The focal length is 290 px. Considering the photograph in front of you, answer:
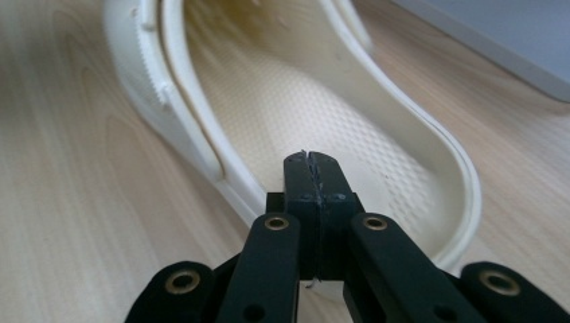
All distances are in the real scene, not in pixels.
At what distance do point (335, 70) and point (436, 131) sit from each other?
69mm

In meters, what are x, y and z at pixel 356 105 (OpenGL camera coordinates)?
(0.044, 0.034, -0.177)

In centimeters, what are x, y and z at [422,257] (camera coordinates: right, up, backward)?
(2.8, -2.0, -6.0)

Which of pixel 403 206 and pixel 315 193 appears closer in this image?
pixel 315 193

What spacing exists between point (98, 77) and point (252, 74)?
124 millimetres

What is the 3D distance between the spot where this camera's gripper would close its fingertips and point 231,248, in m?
0.069

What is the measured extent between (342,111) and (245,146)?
0.062 meters

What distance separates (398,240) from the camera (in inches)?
2.59

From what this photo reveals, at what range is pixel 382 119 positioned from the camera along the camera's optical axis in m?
0.170

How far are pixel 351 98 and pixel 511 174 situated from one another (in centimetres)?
9.5

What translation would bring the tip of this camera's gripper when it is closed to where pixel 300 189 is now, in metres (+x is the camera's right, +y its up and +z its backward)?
(-0.004, -0.001, 0.028)

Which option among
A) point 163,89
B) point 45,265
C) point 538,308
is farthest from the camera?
point 45,265

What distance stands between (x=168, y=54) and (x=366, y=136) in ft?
0.372

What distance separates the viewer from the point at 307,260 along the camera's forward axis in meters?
0.080

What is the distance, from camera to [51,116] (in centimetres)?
21.2

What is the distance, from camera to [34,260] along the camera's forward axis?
0.548ft

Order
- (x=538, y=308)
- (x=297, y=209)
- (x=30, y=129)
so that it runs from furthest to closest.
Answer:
(x=30, y=129) > (x=297, y=209) > (x=538, y=308)

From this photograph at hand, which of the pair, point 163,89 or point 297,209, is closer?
point 297,209

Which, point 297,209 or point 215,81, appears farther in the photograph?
point 215,81

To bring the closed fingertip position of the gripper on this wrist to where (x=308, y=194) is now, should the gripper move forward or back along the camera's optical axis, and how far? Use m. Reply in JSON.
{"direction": "back", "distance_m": 0.031}

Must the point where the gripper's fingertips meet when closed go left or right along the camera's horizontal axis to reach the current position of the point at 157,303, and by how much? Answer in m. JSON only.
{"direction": "left", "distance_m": 0.031}

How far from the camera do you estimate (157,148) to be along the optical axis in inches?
7.41

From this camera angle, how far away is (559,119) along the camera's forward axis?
0.164 metres

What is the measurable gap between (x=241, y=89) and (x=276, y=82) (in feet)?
0.077

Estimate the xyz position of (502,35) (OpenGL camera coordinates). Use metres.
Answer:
(0.135, 0.078, -0.179)

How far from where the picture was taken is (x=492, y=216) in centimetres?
14.6

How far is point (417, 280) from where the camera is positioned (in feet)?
0.175
